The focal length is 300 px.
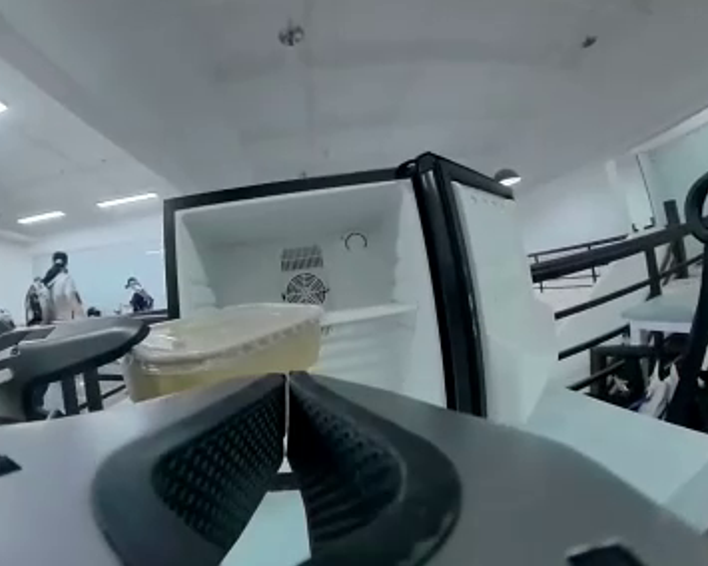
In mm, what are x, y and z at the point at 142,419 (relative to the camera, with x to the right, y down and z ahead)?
(-53, 39, 67)

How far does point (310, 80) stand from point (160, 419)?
3495mm

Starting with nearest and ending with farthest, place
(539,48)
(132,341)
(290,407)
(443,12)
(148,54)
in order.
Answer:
(290,407), (132,341), (148,54), (443,12), (539,48)

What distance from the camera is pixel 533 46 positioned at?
2.705 m

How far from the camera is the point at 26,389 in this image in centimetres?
10.7

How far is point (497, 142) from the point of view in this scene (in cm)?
456.9

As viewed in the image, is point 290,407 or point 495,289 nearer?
point 290,407

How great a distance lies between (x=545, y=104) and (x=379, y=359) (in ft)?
16.608

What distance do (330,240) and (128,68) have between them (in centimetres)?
186.9

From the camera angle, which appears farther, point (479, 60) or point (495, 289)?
point (479, 60)

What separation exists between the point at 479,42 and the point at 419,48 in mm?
699

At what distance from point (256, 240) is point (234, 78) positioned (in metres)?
2.862

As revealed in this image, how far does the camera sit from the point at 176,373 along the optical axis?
0.146 m

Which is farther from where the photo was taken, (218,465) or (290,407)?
(290,407)

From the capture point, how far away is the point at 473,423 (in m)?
0.081

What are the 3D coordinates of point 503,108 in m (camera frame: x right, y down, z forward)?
(2.272, -2.383, 3.828)

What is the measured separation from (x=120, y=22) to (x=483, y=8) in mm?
3159

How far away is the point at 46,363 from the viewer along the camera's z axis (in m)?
0.113

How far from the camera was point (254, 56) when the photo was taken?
2248mm

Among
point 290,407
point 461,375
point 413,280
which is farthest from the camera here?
point 413,280

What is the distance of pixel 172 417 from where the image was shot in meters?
0.071

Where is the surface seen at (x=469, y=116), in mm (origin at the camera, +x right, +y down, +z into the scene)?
(1764, -2303, 3931)

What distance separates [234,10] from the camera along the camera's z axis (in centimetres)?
171.3
